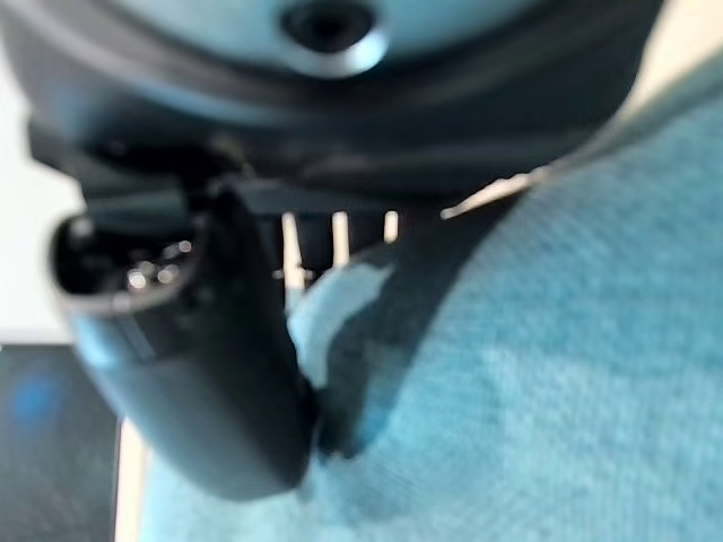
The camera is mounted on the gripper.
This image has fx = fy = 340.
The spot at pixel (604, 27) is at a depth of 44 millimeters.
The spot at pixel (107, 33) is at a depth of 41 millimeters.
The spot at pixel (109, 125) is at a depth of 50 millimeters.
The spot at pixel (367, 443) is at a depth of 91 millimeters.
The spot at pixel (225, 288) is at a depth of 62 millimeters.
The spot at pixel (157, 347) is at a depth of 60 millimeters.
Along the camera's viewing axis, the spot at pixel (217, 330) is 64 millimeters out.
